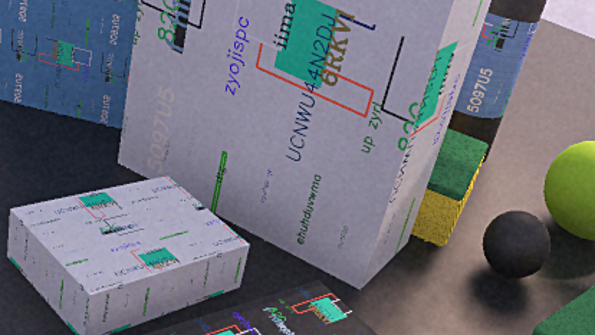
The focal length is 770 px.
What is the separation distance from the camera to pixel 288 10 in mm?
372

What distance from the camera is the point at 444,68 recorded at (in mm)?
361

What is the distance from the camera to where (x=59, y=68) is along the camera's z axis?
485mm

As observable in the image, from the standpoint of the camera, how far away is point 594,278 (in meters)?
0.465

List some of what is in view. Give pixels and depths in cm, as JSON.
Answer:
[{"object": "box", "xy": [124, 255], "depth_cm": 34.2}]

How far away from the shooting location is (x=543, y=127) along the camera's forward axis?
685mm

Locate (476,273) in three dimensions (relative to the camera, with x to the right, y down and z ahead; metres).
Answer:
(0.105, 0.062, 0.440)

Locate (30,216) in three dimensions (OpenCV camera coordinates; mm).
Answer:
(-116, 22, 353)

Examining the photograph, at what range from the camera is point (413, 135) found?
36.3cm

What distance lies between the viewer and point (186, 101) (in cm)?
42.1

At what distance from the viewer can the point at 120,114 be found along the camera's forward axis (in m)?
0.495
